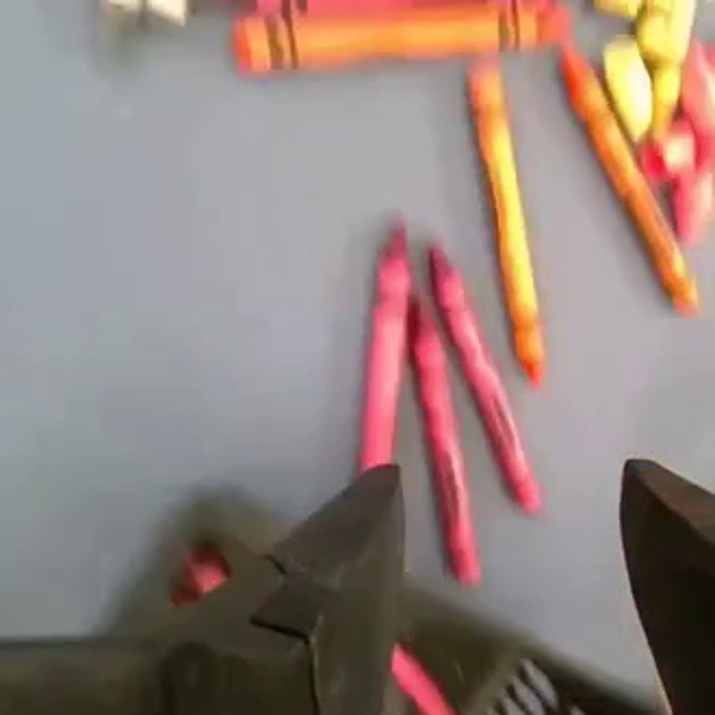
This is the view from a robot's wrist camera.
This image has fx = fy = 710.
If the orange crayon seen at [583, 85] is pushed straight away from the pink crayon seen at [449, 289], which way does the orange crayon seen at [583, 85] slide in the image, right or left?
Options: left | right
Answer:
right
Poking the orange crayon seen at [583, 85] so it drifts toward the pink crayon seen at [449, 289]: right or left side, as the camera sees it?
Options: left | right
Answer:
right
